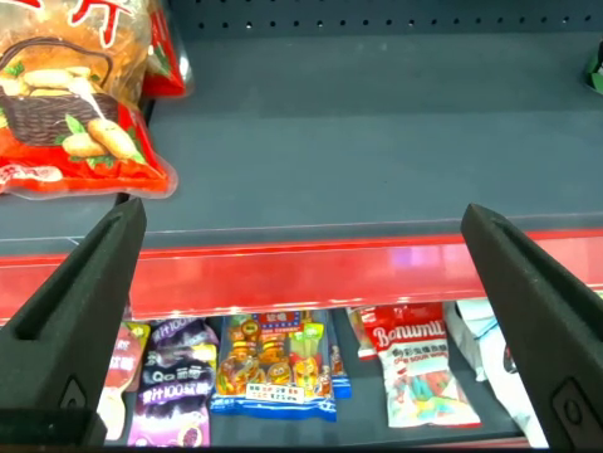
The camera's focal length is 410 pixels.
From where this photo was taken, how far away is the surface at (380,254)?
In this image, the depth of the surface at (380,254) is roughly 230 mm.
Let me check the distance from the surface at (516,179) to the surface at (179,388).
The distance of the surface at (516,179) from the surface at (179,388) is about 474 mm.
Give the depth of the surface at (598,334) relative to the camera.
The distance from the camera to the surface at (598,334) comes out to 87 mm.
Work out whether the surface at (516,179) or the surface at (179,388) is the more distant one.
Of the surface at (516,179) and the surface at (179,388), the one sitting further away is the surface at (179,388).
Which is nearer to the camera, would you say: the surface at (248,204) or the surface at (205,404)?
In the depth comparison of the surface at (248,204) and the surface at (205,404), the closer one is the surface at (248,204).
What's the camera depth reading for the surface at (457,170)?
In this image, the depth of the surface at (457,170) is roughly 280 mm.
